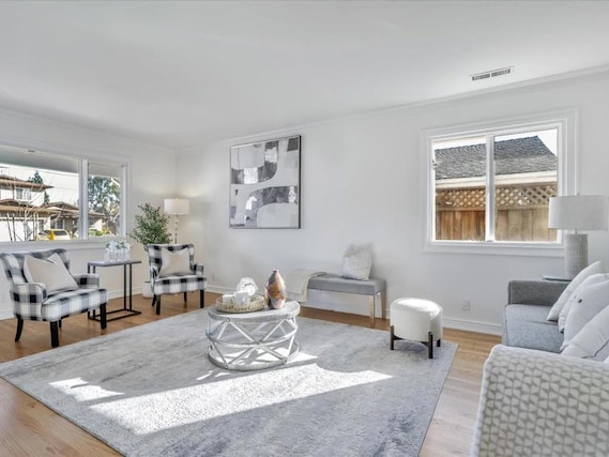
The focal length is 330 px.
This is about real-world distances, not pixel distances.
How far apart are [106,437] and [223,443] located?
612mm

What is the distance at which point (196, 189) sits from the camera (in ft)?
18.8

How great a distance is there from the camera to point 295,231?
4630 millimetres

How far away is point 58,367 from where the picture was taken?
8.31 feet

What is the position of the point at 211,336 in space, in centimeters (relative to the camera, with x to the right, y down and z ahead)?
(-72, 84, 259)

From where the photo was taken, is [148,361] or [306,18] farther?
[148,361]

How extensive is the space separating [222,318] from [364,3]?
2.31 meters

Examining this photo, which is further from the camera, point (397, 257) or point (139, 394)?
point (397, 257)

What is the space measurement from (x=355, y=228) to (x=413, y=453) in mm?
2800

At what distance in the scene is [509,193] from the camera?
342cm

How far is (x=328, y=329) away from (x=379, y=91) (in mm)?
2530

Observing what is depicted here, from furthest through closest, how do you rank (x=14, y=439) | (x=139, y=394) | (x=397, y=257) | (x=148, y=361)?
(x=397, y=257) > (x=148, y=361) > (x=139, y=394) > (x=14, y=439)

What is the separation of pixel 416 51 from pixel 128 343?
3.54 meters

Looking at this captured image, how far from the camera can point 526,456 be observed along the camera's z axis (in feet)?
2.49

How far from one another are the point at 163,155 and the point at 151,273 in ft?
7.88

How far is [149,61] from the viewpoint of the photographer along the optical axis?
277 cm

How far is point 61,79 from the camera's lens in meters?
3.09

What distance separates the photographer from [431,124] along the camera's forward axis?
371 centimetres

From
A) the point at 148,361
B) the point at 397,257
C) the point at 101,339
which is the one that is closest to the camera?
the point at 148,361

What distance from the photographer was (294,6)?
2.08m

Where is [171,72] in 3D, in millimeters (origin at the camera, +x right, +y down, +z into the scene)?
(-1185, -1398, 2971)

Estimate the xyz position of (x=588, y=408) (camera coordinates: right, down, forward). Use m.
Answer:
(0.64, 0.41, 0.75)

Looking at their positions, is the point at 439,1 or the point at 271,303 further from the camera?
the point at 271,303
